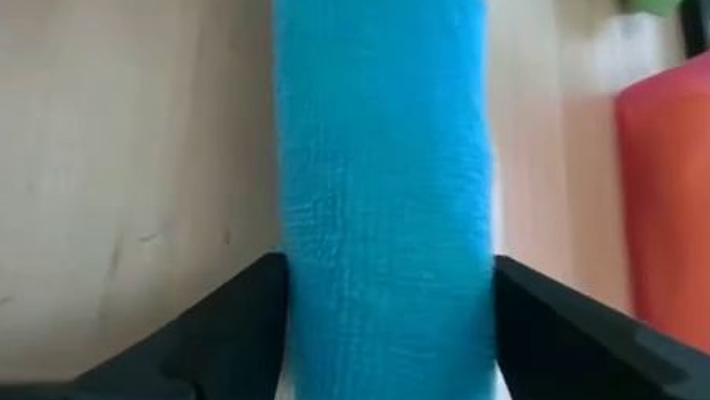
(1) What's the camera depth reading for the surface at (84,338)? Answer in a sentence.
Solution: The depth is 8.9 centimeters.
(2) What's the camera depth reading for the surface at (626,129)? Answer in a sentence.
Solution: The depth is 29.6 centimeters.
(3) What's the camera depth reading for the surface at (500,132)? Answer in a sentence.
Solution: The depth is 21.1 centimeters.
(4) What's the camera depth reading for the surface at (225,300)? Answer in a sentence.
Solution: The depth is 8.4 centimeters.
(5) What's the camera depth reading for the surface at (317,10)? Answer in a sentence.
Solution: The depth is 10.2 centimeters.
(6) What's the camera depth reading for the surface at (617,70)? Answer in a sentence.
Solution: The depth is 33.1 centimeters.
